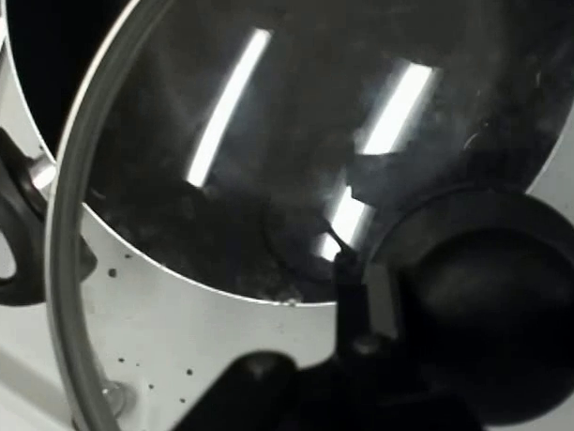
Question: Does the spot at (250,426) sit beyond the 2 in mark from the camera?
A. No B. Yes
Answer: B

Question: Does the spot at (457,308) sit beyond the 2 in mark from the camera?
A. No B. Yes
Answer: B

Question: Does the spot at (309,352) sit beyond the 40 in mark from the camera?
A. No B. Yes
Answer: A

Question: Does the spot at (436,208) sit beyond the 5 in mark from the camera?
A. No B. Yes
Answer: B

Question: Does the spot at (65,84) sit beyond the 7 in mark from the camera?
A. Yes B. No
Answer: A

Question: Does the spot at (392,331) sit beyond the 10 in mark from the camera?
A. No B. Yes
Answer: A

